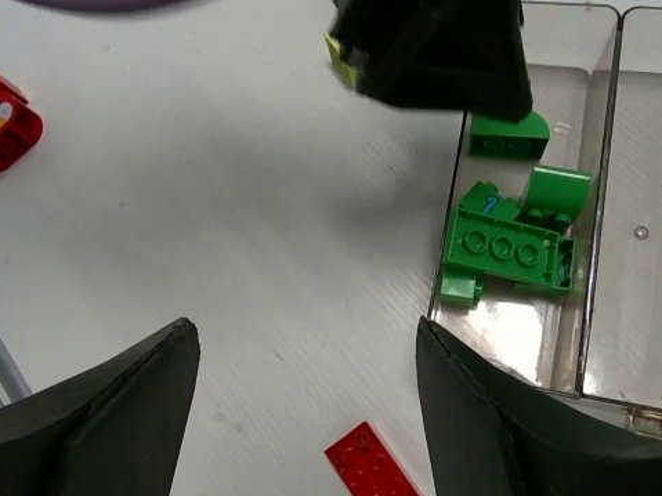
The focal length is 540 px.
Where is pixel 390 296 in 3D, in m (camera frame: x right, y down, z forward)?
(0.039, 0.032, 0.354)

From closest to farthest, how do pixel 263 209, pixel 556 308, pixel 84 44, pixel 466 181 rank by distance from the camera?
pixel 556 308
pixel 466 181
pixel 263 209
pixel 84 44

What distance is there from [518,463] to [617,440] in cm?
1.3

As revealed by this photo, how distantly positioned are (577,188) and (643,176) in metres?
0.075

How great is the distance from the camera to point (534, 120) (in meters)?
0.334

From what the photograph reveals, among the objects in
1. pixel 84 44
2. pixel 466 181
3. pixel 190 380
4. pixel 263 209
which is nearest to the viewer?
pixel 190 380

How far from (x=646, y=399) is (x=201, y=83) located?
0.378 m

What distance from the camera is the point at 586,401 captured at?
0.295m

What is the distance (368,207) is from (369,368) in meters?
0.109

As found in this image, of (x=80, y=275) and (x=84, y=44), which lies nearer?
(x=80, y=275)

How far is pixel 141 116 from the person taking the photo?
431mm

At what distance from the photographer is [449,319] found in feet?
1.122

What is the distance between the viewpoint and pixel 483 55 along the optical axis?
0.218 m

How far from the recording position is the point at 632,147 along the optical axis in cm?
35.2

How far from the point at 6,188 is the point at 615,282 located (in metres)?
0.457

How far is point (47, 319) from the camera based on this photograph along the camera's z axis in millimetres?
397

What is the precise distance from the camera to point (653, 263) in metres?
0.329

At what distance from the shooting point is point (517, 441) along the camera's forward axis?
0.073 m

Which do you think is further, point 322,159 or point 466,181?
point 322,159

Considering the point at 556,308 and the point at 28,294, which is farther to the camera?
the point at 28,294

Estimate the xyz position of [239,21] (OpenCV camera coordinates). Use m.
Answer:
(-0.073, -0.181, 0.439)

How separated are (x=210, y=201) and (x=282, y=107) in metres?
0.089

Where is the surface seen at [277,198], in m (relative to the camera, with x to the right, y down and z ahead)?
(-0.039, -0.035, 0.390)
